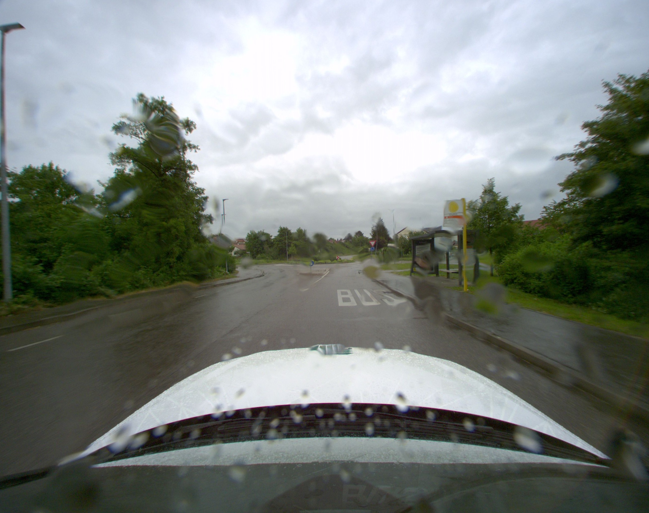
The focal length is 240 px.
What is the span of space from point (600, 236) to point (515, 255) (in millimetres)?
4041

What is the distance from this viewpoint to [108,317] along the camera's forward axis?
23.1ft

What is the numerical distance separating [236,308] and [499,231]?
17681 millimetres

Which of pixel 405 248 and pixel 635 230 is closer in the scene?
pixel 635 230

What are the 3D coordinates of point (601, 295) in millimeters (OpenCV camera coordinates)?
(9415, 1372, 8379)

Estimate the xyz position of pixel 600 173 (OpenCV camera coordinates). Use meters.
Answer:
(6.46, -1.91, 5.78)

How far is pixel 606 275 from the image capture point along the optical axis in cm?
915

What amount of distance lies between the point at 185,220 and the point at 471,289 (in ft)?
54.0

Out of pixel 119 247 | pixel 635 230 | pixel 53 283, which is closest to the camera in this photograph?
pixel 635 230

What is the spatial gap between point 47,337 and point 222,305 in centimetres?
389

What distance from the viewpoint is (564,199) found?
730 centimetres

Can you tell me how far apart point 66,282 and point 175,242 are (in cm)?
796

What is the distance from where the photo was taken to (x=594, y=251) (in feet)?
21.6

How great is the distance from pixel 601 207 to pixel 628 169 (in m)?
0.96

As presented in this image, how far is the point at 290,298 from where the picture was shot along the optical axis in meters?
9.38

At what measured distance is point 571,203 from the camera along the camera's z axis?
7.16 meters

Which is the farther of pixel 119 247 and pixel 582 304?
pixel 119 247

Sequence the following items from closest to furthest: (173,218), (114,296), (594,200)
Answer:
(594,200)
(114,296)
(173,218)

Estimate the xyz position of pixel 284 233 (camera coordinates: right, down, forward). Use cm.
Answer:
(-1448, -702, 7856)

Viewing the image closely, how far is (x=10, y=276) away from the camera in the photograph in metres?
6.87

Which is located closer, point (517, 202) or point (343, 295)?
point (343, 295)

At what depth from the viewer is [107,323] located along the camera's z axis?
20.6 feet

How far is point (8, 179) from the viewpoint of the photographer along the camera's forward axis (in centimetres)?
688
